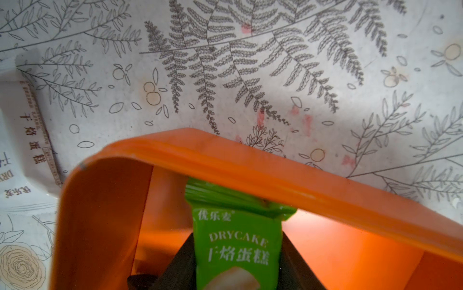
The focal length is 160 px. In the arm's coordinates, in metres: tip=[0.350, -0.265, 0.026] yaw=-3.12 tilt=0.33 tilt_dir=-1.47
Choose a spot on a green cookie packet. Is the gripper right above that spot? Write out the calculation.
Green cookie packet: at (238, 250)
Where the gripper would land: (234, 238)
Gap right in the picture ≈ 0.003 m
Gap up in the picture ≈ 0.012 m (measured parallel to the ground, though from here the point appears below the landing spot)
Picture right, in the arm's axes = (cos(yaw), sin(yaw)) = (cos(-3.12), sin(-3.12)) = (-1.000, -0.022)
Picture up, in the arm's axes = (-sin(yaw), cos(yaw)) = (0.022, -1.000)
Move = gap right × picture right + gap up × picture up = 0.003 × (-1.000, -0.022) + 0.012 × (0.022, -1.000) = (-0.003, -0.012) m
New position = tip + move = (0.350, -0.265) + (-0.003, -0.012) = (0.347, -0.277) m
Length of the move = √((-0.003)² + (-0.012)²) = 0.012 m
Lined up (within 0.02 m)? 0.012 < 0.02, so yes
